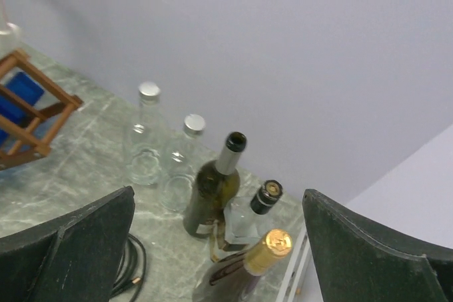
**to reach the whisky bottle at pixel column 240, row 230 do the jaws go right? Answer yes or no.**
yes

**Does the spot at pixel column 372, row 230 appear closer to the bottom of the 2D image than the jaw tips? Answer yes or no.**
Yes.

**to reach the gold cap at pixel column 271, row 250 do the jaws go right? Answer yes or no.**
yes

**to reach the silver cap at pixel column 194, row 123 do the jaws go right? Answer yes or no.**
no

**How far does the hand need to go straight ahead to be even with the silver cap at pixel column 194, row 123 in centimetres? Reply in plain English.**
About 25.4 centimetres.

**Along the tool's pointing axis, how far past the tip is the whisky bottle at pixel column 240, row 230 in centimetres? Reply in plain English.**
Roughly 11.2 centimetres.

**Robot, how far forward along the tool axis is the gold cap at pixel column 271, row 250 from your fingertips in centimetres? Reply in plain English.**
Looks like 3.1 centimetres.

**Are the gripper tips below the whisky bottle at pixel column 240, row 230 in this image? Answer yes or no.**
No.

